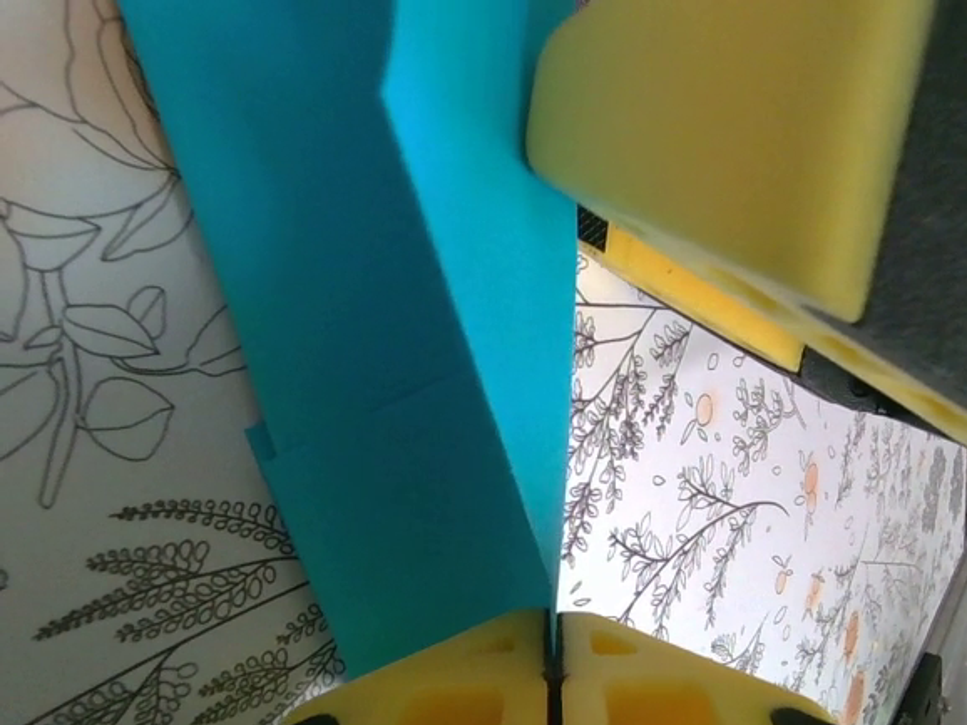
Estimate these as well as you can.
(1) Are the gripper fingertips closer than 0.09 m to the paper located at (419, 335)? (yes/no)
Solution: yes
